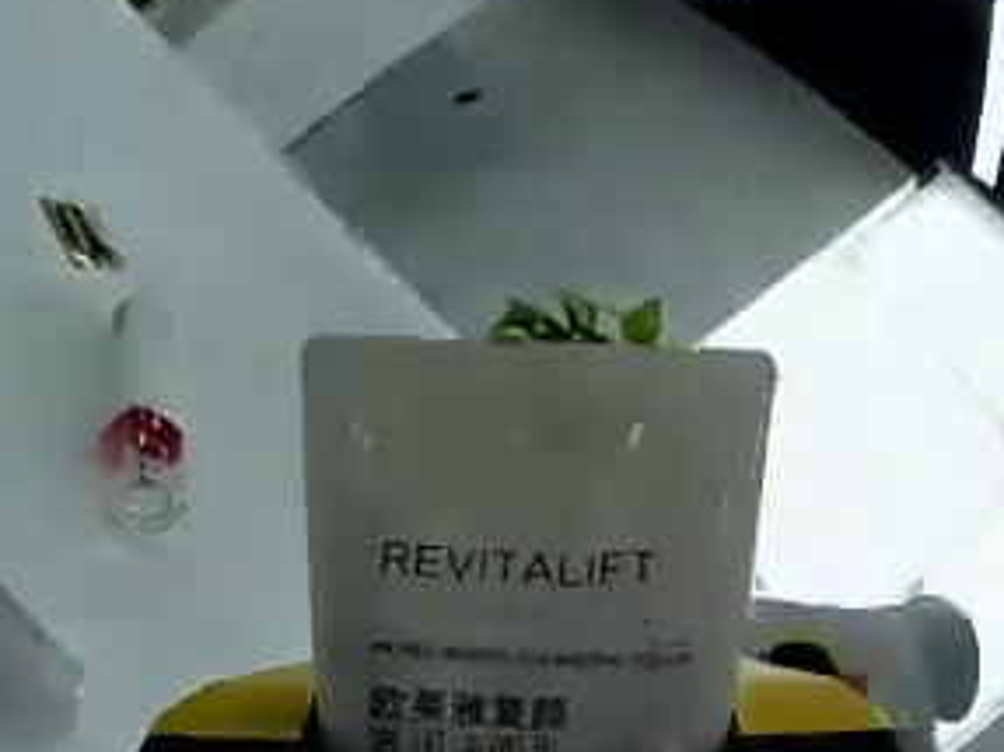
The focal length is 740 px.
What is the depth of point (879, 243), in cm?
271.9
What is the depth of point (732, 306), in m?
2.791
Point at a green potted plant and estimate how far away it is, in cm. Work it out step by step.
Location: (578, 320)
Edges: (499, 316), (663, 324)
Size in the image = sqrt((663 - 499)^2 + (324 - 316)^2) = 164 px
Physical size ≈ 28.9 cm
Depth = focal length * physical size / size in the image = 740 * 28.9 / 164 = 130.4 cm
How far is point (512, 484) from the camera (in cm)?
8.0
